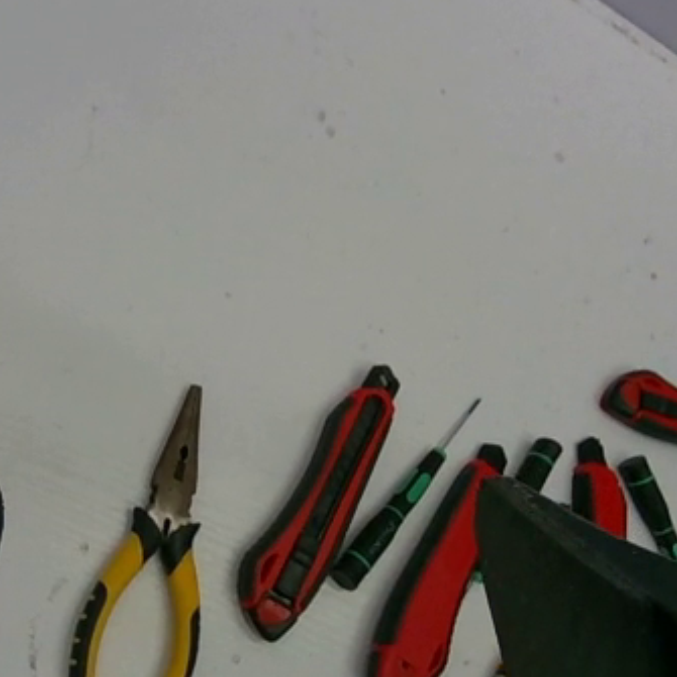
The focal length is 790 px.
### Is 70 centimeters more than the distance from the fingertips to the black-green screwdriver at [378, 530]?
yes

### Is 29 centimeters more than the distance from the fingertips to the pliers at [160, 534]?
yes

